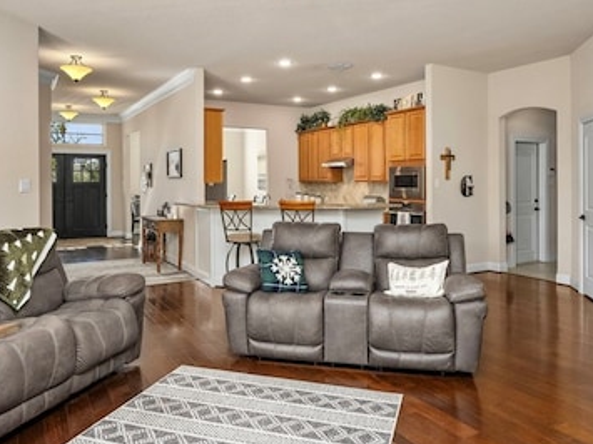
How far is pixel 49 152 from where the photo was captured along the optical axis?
5.77m

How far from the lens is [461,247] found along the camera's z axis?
12.9ft

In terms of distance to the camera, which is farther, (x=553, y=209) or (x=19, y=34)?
(x=553, y=209)

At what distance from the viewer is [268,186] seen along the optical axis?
957 cm

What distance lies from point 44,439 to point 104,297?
1046 mm

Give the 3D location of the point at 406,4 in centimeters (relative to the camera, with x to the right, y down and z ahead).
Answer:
(95, -189, 400)

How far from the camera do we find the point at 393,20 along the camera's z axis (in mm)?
4453

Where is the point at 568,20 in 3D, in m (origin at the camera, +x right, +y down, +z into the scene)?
(2.62, -1.94, 4.46)

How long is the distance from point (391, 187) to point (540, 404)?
464cm

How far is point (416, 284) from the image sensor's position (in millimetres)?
3647

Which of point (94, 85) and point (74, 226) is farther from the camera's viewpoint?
point (74, 226)

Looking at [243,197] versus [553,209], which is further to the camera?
[243,197]

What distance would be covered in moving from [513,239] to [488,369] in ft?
15.0

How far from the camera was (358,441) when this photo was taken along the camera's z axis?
8.43ft

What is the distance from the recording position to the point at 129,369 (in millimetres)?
3554

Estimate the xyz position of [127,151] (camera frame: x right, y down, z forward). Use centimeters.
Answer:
(-390, -168, 1113)

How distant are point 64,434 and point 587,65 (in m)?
5.85

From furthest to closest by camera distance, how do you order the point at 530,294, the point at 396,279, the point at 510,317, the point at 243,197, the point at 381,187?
the point at 243,197 → the point at 381,187 → the point at 530,294 → the point at 510,317 → the point at 396,279

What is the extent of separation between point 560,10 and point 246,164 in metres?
7.06

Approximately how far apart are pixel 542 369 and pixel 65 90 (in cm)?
803

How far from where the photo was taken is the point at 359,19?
14.5 feet

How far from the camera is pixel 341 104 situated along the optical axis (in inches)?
351

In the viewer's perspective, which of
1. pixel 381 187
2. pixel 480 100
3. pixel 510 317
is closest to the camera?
pixel 510 317
